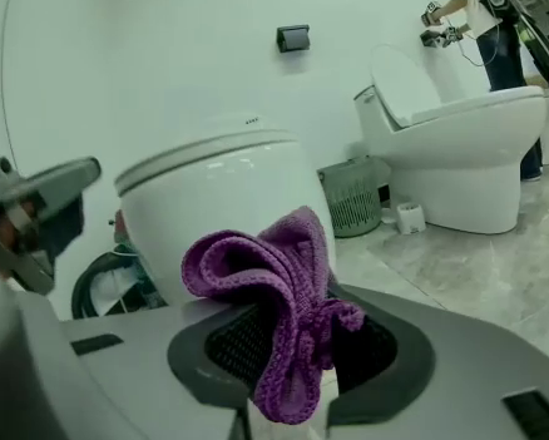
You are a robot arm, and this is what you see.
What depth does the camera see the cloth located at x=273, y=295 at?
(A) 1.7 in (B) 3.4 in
B
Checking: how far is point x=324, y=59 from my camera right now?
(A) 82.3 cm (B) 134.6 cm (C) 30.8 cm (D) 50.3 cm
A
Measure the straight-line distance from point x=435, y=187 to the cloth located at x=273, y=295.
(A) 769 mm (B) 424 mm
A
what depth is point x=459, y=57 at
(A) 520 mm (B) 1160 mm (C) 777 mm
C
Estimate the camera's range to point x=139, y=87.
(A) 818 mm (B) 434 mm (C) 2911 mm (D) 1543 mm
A
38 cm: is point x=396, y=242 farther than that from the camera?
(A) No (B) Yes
B
